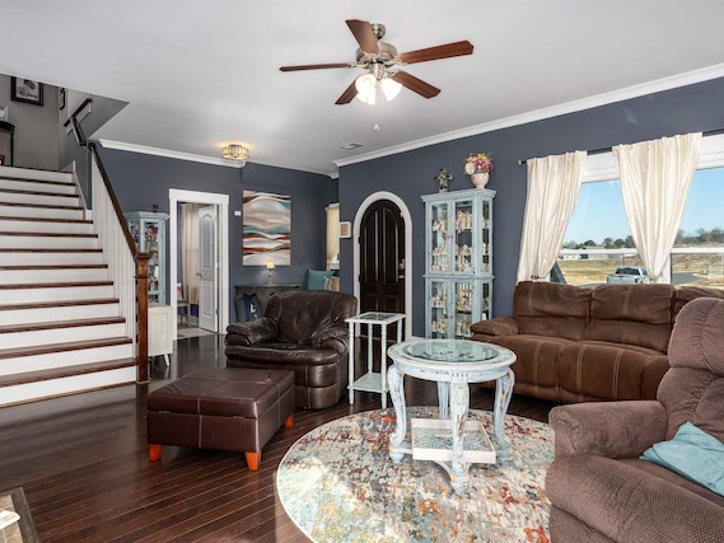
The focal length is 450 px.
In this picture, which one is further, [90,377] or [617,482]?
[90,377]

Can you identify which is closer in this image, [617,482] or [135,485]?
[617,482]

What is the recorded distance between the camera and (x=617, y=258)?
4498mm

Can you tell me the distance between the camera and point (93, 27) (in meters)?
2.92

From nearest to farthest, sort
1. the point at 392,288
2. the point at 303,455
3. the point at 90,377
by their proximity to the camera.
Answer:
the point at 303,455 < the point at 90,377 < the point at 392,288

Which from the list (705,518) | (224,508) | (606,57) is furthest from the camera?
(606,57)

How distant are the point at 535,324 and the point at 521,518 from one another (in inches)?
96.8

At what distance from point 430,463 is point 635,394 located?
64.4 inches

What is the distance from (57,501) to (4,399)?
80.2 inches

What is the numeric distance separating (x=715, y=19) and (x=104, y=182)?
568 centimetres

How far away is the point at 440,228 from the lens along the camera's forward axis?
214 inches

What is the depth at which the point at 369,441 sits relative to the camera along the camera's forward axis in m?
3.00

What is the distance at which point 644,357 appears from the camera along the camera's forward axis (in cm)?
326

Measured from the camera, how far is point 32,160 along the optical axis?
784 centimetres

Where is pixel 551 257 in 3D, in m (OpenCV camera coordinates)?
(1.97, -0.15, 4.68)

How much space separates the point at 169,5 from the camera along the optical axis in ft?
8.67

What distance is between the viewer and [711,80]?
3766 mm

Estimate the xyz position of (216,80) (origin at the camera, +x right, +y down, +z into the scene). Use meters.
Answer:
(-1.25, -1.65, 3.82)

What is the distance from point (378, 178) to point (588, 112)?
2934 mm

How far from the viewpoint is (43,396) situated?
12.7ft

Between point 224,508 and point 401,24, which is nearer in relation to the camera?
point 224,508

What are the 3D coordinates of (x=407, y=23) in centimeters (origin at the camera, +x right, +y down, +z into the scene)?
(29, -160, 289)

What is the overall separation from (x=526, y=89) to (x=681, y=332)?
281 cm
